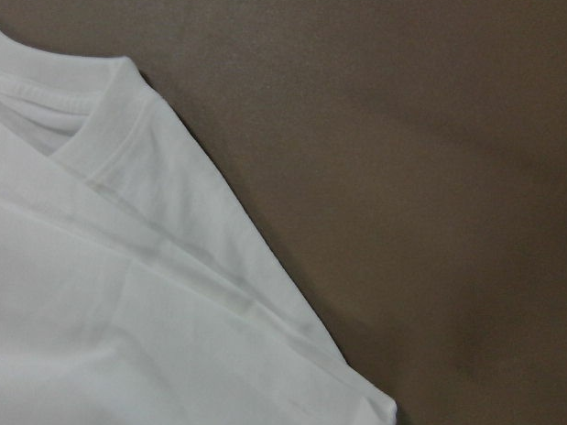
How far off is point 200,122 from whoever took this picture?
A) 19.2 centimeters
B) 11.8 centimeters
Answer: A)
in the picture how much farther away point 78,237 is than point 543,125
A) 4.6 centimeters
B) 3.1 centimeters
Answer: A)
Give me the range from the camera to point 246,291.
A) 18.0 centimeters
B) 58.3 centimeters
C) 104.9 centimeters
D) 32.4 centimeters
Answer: A)
